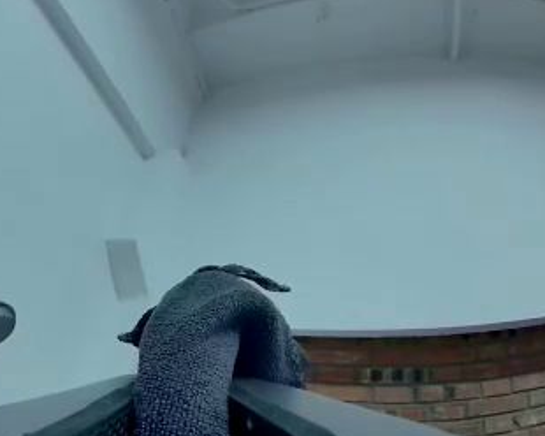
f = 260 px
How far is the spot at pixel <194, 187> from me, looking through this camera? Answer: approx. 1.42 metres
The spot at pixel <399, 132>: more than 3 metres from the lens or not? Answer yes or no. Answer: no
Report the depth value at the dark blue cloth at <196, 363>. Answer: approx. 0.07 metres
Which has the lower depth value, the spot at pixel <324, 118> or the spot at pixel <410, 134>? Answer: the spot at pixel <410, 134>
